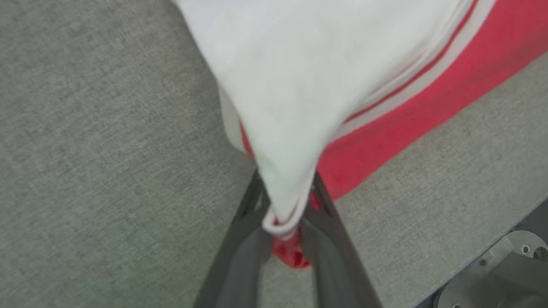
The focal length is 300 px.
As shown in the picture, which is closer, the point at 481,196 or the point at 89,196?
the point at 89,196

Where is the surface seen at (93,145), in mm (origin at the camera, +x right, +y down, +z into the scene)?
(-64, -3, 106)

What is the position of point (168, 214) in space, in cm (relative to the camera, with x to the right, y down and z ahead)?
(-3.9, 2.3, 11.2)

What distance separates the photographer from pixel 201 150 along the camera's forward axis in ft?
0.37

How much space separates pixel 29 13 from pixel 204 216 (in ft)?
0.31

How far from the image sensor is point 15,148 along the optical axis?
10.2cm

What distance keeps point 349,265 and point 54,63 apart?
0.12 m

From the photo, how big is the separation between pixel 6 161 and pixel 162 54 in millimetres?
67

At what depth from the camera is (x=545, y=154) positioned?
0.14 meters

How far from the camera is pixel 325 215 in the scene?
0.08 m

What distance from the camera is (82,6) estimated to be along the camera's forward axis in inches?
4.03

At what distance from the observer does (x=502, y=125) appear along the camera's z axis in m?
0.13

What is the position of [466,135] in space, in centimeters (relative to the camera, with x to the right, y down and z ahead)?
(8.5, -0.9, 13.1)

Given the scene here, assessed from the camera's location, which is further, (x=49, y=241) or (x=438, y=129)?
(x=438, y=129)

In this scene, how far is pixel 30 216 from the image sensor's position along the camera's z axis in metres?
0.10

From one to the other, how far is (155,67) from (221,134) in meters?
0.03

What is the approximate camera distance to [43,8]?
0.10 meters

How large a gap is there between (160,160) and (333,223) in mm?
68

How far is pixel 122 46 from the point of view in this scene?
10.5 centimetres
